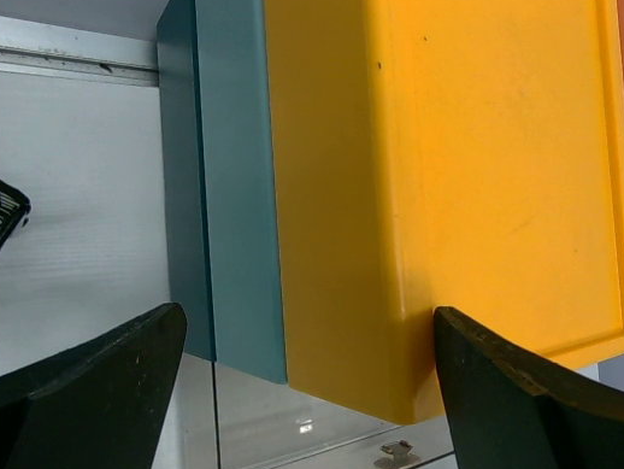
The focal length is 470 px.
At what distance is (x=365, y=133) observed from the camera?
0.517ft

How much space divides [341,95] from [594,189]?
0.131m

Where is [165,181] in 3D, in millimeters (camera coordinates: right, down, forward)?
(-102, -37, 333)

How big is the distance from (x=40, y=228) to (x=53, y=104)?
7.9 centimetres

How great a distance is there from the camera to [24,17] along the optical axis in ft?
0.989

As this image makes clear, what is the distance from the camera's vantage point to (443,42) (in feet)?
0.560

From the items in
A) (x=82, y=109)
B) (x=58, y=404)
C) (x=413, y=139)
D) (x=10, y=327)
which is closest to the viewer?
(x=58, y=404)

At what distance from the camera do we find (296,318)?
195 millimetres

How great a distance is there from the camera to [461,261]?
0.164 m

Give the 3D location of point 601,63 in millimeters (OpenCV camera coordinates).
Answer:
(140, -83, 226)

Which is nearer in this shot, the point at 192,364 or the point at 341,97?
the point at 341,97

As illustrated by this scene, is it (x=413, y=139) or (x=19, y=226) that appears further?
(x=19, y=226)

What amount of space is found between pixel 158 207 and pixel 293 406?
0.188 metres

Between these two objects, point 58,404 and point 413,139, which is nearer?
point 58,404

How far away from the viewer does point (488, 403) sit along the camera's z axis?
95 mm

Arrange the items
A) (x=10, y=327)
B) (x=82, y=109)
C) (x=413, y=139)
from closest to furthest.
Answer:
(x=413, y=139) → (x=10, y=327) → (x=82, y=109)

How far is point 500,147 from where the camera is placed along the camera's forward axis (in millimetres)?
182

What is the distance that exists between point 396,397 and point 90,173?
25.3 centimetres

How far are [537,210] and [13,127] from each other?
29.5 centimetres

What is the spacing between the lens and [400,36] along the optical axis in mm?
157

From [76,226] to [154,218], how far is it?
1.94 inches

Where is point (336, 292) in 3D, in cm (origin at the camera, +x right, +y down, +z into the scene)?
(0.9, 2.1, 17.1)

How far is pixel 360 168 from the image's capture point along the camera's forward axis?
0.523ft
